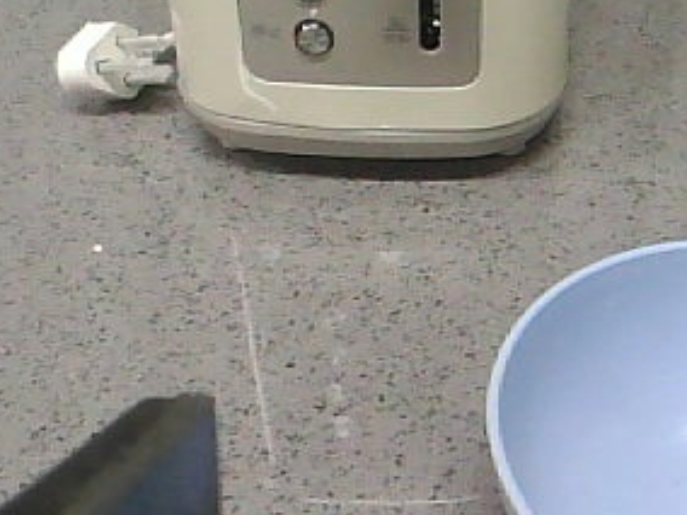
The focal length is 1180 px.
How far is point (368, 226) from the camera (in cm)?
42.9
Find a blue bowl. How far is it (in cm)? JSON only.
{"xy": [654, 383], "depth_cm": 33.8}
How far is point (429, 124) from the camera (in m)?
0.430
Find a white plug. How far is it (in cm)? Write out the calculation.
Location: (105, 61)
Opposite edges: (116, 22), (116, 97)
Size in pixels = 97 - 22 = 75 px
Actual size: about 3.0 cm
Depth = focal length * actual size / size in pixels = 1180 * 3.0 / 75 = 47.2 cm
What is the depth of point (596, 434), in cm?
32.6
